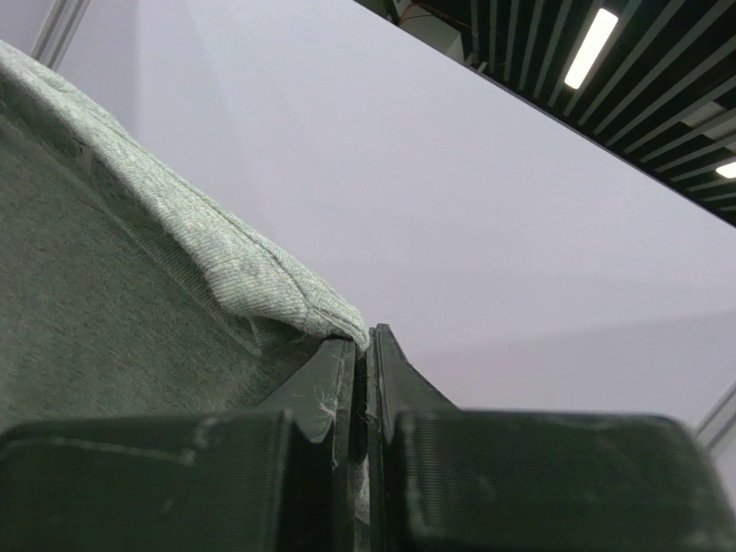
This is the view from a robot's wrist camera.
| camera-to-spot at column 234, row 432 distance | 34 mm. |
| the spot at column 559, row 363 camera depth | 742 mm. |
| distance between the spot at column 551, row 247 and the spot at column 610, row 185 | 121 mm. |
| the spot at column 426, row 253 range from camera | 773 mm. |
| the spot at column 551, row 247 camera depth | 739 mm. |
